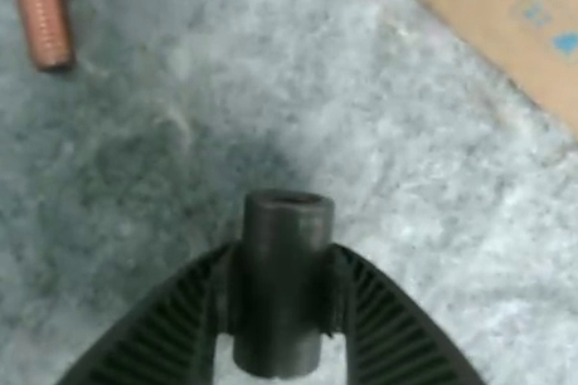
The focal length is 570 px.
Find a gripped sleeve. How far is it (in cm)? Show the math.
Pixel: (283, 279)
Endpoints: (282, 190), (282, 379)
Apparent size = 379 - 190 = 189 px
Actual size ≈ 3.6 cm
Distance from the camera = focal length · actual size / apparent size = 570 · 3.6 / 189 = 10.9 cm
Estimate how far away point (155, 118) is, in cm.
12.8
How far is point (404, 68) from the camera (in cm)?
14.1
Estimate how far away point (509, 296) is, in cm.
13.7
